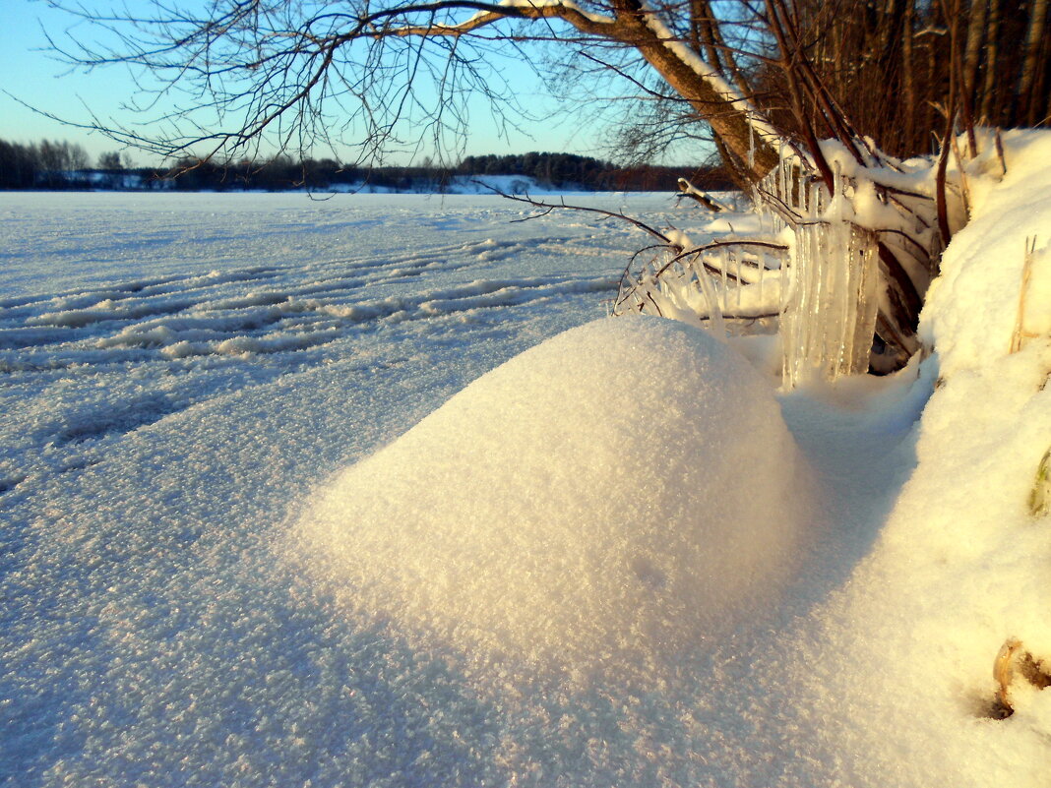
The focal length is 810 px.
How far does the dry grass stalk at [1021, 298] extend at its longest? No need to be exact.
0.2 meters.

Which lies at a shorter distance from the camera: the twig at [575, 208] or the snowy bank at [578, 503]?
The snowy bank.

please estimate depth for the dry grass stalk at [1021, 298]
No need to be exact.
1.3 meters.

